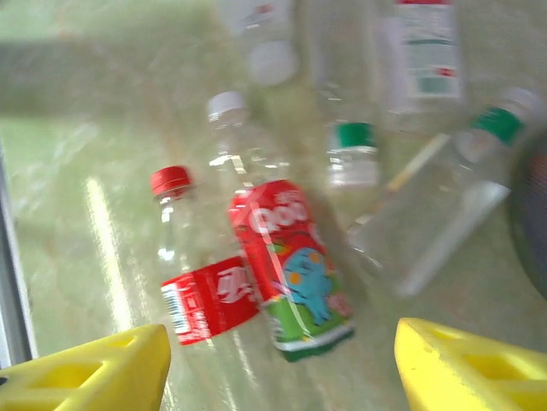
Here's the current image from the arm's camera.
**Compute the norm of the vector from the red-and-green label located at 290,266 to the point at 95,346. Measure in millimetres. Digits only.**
159

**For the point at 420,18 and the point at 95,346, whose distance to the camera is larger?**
point at 420,18

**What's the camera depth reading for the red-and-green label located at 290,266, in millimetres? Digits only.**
227

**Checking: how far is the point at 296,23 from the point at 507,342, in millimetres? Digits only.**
346

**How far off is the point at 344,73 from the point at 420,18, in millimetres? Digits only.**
76

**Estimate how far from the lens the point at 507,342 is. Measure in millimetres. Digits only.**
281

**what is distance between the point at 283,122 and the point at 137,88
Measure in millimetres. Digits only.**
140

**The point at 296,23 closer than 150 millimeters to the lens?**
No

